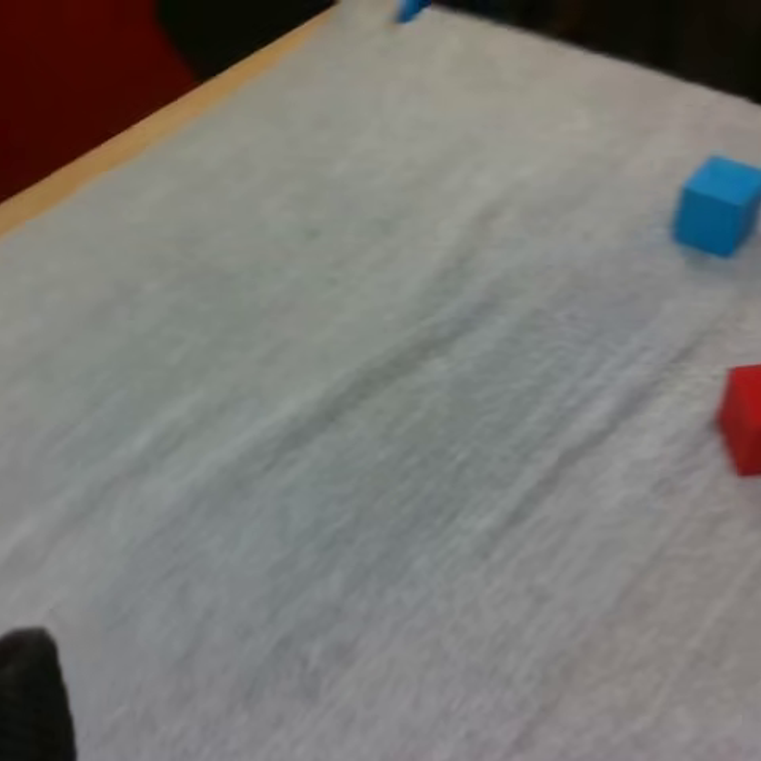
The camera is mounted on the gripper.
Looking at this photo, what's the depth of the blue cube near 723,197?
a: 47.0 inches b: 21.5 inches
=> b
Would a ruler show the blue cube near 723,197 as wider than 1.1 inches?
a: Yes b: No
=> a
